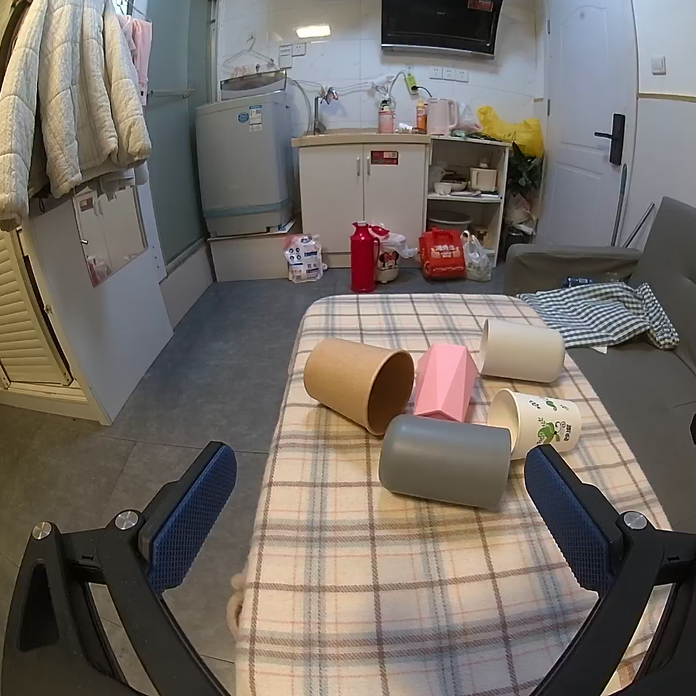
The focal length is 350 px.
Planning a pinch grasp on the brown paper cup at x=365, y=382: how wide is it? Approximately 7.7 centimeters.
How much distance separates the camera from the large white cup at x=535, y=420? Approximately 28.9 centimeters.
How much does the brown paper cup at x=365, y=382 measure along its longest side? Approximately 11.8 centimeters.
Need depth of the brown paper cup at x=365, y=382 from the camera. Approximately 31.8 centimeters.
